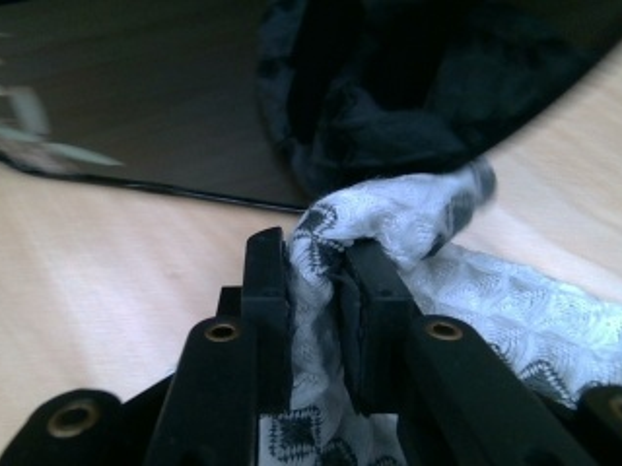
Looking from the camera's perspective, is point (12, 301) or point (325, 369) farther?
point (12, 301)

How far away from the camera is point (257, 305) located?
7.2 cm

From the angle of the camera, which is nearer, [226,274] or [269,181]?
[269,181]

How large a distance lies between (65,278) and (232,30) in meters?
0.091

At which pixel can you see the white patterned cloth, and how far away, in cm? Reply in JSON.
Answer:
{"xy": [446, 282], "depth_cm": 9.8}

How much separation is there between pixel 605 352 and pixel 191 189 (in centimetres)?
10.6

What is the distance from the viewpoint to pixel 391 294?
7.4 cm

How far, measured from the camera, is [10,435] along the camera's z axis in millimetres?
107

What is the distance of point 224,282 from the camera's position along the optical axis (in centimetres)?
12.0

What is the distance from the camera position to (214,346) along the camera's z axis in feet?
0.207

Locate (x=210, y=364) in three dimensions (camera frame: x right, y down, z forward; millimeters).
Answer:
(-15, 19, 60)

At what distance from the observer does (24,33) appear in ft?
0.249

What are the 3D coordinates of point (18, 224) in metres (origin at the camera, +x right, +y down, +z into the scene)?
(-0.093, -0.003, 0.126)

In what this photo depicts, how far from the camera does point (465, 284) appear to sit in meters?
0.097

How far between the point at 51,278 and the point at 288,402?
0.086 m

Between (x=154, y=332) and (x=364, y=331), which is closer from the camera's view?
(x=364, y=331)

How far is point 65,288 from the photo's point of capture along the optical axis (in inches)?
4.71

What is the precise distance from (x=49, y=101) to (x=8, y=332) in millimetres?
70
